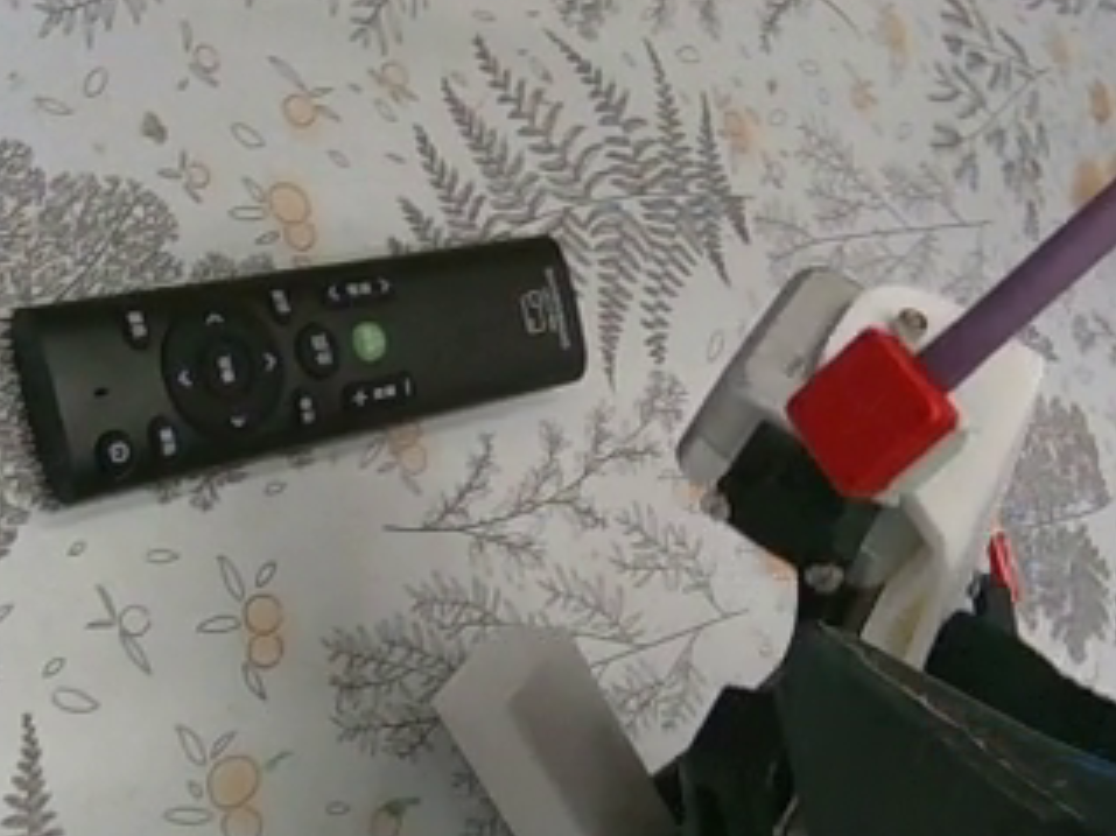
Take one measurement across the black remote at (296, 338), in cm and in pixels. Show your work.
Real size ~ 3.7 cm
Opposite edges: (284, 275), (317, 440)
Apparent size = sqrt((317 - 284)**2 + (440 - 275)**2) = 168 px
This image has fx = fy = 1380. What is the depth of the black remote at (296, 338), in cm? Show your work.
Depth = focal length * real size / apparent size = 1380 * 3.7 / 168 = 30.4 cm
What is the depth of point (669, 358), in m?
0.401
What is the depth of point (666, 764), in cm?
34.8
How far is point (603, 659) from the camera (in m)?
0.369
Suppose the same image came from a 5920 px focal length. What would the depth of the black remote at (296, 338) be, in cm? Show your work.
Depth = focal length * real size / apparent size = 5920 * 3.7 / 168 = 130.4 cm
